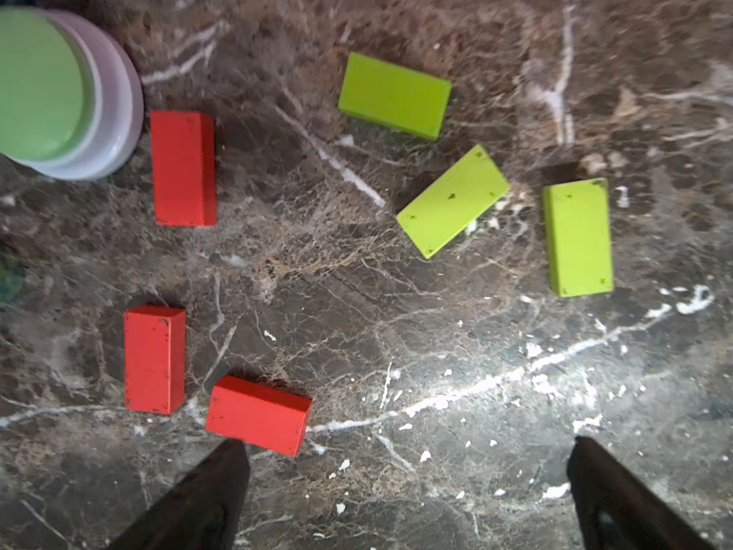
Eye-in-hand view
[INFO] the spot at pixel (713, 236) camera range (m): 0.184
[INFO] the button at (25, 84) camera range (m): 0.199
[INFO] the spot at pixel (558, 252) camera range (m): 0.186
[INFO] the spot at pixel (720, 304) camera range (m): 0.189
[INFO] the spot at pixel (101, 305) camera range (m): 0.255
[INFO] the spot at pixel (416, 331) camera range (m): 0.223
